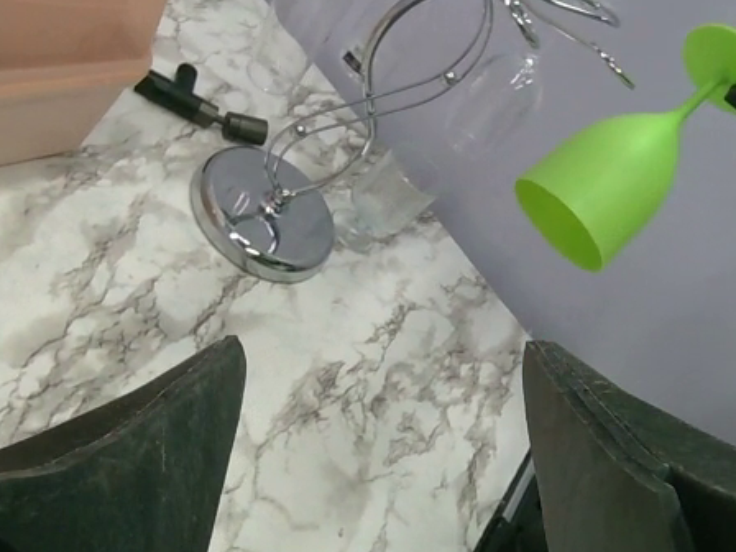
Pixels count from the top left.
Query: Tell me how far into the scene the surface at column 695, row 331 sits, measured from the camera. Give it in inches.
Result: The surface at column 695, row 331 lies at roughly 29.2 in from the camera.
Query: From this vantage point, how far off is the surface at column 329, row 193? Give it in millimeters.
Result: Looking through the camera, the surface at column 329, row 193 is about 723 mm away.
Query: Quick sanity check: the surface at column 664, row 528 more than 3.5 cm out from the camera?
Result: yes
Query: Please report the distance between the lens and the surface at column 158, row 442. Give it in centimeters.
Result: The range from the camera to the surface at column 158, row 442 is 9.8 cm.
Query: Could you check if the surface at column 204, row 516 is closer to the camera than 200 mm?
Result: yes
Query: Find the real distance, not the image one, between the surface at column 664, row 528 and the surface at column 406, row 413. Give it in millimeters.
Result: The real-world distance between the surface at column 664, row 528 and the surface at column 406, row 413 is approximately 562 mm.
